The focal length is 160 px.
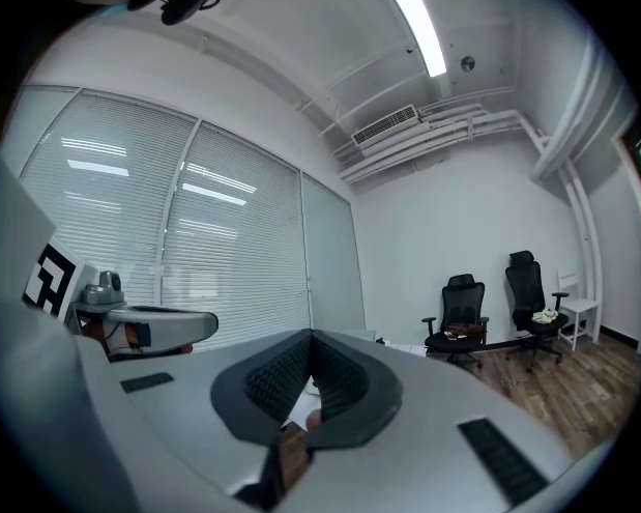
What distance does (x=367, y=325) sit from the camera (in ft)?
6.687

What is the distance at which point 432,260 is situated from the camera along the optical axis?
1.815 meters

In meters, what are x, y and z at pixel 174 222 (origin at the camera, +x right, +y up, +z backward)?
(-0.819, 0.193, -0.679)

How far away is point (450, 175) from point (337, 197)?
1668 millimetres

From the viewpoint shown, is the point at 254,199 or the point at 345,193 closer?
the point at 254,199

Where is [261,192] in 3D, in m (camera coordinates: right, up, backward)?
(-0.489, 0.535, -1.205)

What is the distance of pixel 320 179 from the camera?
1875 millimetres

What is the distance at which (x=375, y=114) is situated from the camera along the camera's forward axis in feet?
6.016

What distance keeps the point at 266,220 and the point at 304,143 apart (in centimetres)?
140.1

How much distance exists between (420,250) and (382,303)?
0.923m

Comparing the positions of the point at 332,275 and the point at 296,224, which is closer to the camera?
the point at 296,224

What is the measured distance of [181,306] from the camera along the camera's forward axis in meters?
0.642

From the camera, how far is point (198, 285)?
28.87 inches

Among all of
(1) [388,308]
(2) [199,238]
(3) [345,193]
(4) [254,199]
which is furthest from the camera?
(3) [345,193]

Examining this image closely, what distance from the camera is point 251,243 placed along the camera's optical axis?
1.050 m

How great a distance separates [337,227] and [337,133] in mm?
1715

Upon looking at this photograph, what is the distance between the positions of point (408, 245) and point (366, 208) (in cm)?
93.0

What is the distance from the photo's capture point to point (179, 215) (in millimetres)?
707

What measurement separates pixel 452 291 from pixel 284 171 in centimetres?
230.6

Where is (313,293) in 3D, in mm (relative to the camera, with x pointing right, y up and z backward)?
(-65, -339, -1400)

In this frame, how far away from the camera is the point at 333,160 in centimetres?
235.2

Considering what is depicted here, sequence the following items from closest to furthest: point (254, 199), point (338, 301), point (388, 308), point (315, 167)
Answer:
point (254, 199) → point (338, 301) → point (315, 167) → point (388, 308)

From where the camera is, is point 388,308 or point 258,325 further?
point 388,308
